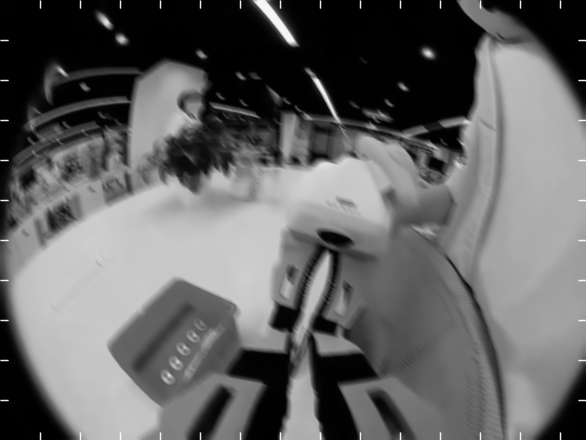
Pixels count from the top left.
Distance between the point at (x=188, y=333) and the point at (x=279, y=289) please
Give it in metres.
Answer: About 0.188 metres.
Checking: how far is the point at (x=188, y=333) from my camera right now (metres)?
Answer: About 0.221 metres.
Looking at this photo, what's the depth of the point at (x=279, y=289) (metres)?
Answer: About 0.157 metres.
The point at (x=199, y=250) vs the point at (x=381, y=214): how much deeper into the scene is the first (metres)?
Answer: About 0.311 metres.
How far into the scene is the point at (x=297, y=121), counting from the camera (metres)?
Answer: About 4.965 metres.
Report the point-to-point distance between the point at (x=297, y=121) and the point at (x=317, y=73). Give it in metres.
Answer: About 2.275 metres.
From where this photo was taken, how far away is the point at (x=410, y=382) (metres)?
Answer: About 0.156 metres.
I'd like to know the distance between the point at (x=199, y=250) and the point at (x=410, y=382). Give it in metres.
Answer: About 0.478 metres.
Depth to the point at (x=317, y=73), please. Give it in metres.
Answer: About 2.750 metres.
